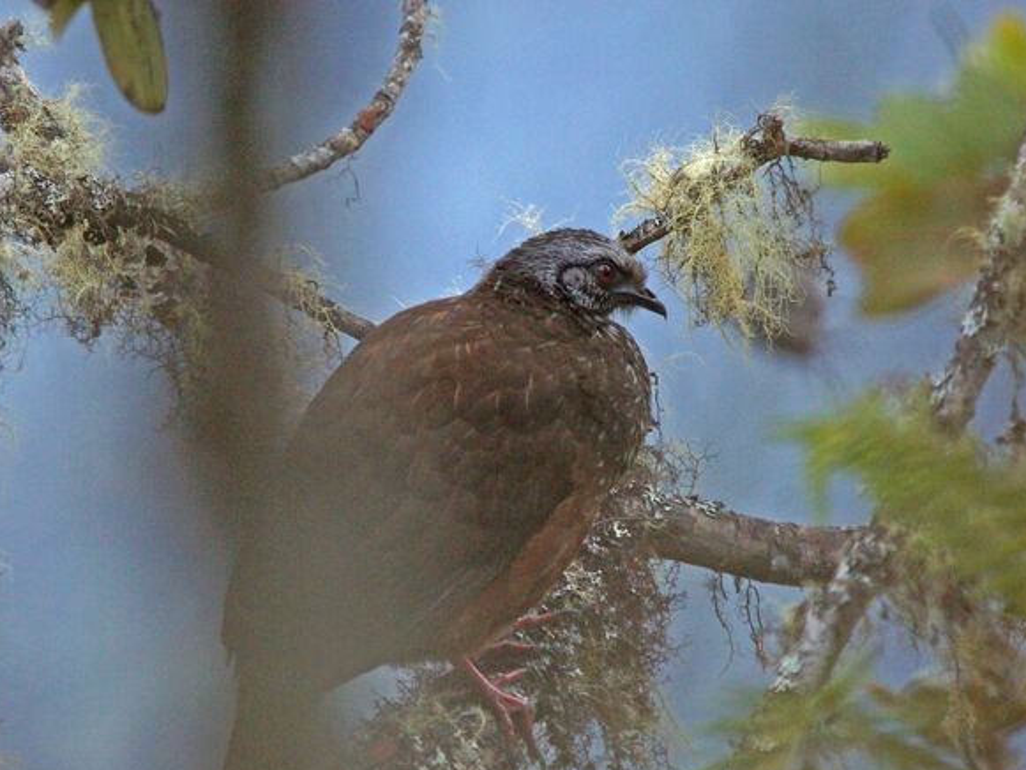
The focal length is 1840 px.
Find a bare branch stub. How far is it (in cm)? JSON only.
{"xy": [767, 154], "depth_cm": 90.0}
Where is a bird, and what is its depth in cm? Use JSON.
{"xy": [415, 541], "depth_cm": 74.9}
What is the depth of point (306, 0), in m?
0.424
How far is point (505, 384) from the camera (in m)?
0.825
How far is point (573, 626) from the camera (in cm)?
92.1
